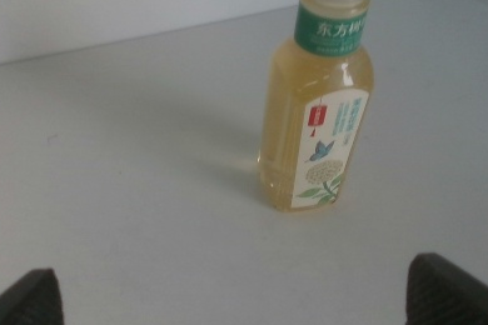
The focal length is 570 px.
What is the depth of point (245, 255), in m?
0.417
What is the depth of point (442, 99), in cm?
54.1
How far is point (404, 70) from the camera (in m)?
0.571
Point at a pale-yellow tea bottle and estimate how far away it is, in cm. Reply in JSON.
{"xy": [323, 76], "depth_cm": 33.6}
